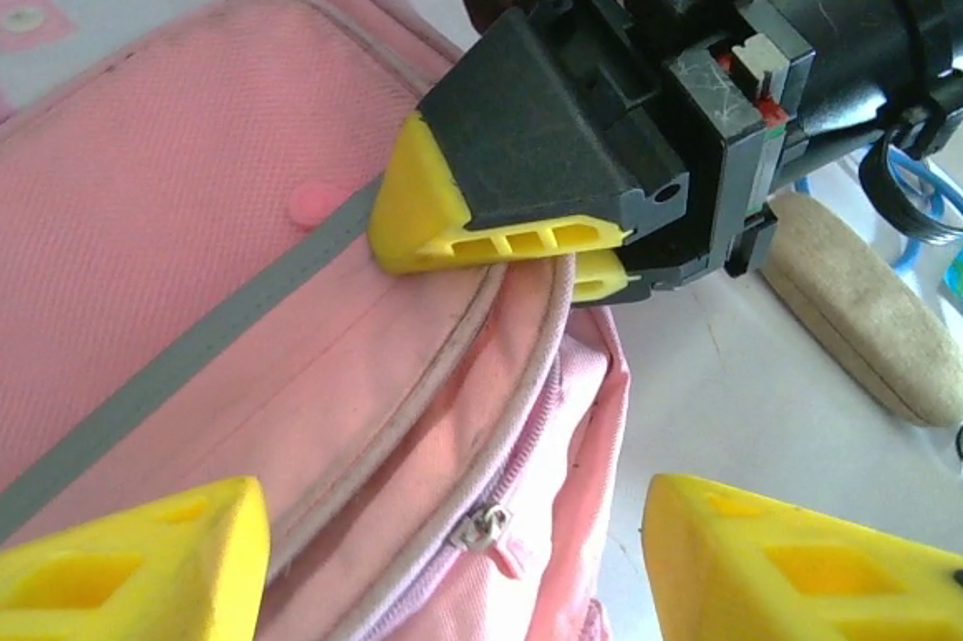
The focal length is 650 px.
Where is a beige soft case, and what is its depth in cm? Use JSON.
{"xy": [867, 302], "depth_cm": 37.7}
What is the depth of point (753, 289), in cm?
39.6
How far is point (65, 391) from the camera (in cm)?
17.0
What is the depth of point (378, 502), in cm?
13.7
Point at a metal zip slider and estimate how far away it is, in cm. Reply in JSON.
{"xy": [486, 529], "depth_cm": 14.7}
